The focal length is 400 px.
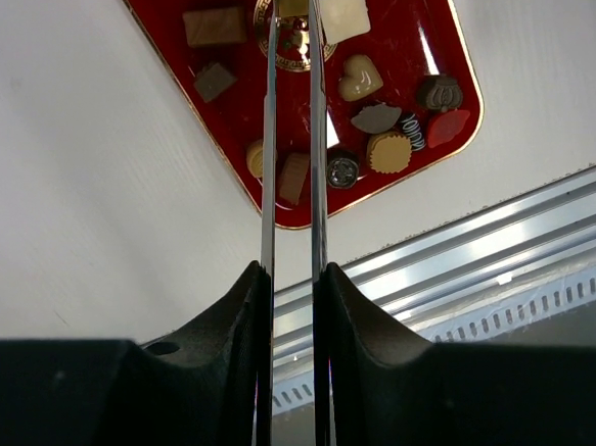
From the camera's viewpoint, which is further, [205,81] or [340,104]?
[340,104]

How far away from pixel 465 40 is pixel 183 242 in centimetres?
24.6

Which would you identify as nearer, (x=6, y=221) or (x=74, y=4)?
(x=74, y=4)

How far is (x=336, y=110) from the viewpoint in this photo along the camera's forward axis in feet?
0.894

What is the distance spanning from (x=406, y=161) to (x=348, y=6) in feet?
0.338

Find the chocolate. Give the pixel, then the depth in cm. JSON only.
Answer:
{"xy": [361, 77], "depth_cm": 25.5}

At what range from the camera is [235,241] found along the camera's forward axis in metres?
0.315

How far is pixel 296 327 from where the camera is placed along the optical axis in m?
0.353

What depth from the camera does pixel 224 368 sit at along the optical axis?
6.6cm

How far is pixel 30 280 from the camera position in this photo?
1.049 ft

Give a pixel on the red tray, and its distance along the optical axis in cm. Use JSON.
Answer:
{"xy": [395, 18], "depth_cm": 25.1}

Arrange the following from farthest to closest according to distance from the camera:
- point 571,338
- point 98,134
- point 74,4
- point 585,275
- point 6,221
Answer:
point 571,338 → point 585,275 → point 6,221 → point 98,134 → point 74,4

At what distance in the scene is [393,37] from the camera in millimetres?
255

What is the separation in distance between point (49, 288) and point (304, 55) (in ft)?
0.882

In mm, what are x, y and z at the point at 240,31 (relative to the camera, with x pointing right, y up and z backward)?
(-34, 113, -236)

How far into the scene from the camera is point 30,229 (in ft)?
0.987

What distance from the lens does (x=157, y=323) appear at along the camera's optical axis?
0.344 m

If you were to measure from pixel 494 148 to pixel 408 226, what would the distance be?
0.085m

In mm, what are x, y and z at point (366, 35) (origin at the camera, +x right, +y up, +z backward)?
(44, 120, -254)
